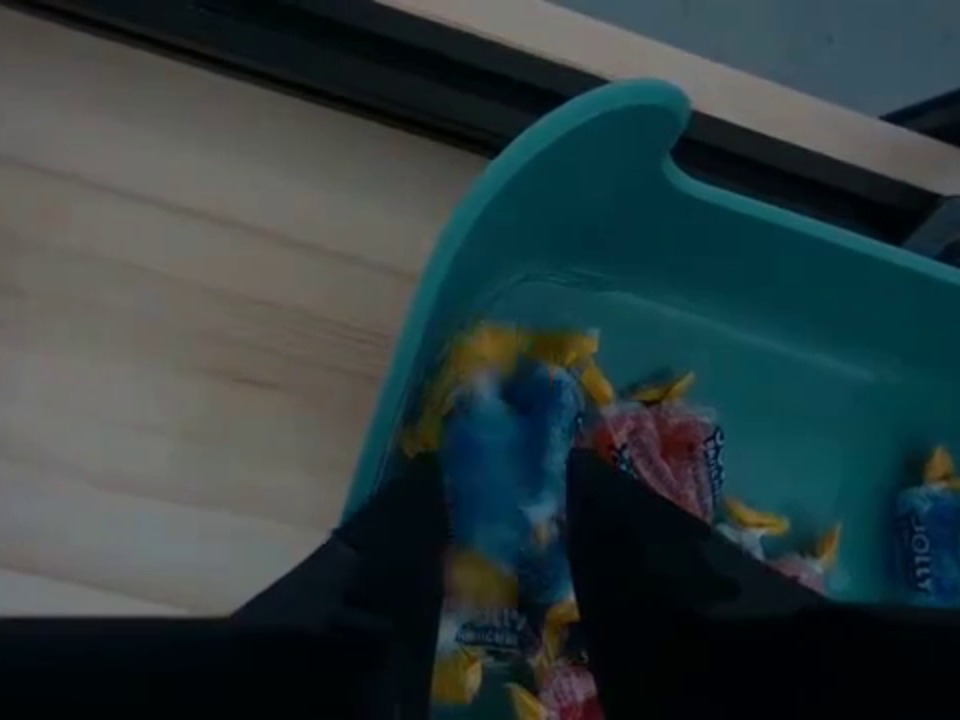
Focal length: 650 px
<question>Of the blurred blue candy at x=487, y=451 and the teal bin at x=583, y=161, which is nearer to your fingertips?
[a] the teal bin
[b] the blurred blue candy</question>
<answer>b</answer>
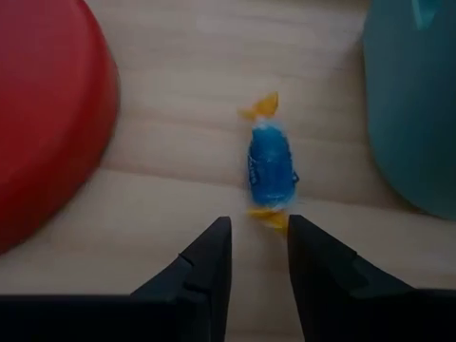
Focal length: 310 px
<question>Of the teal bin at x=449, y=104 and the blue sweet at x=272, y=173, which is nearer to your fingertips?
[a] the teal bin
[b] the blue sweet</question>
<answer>b</answer>
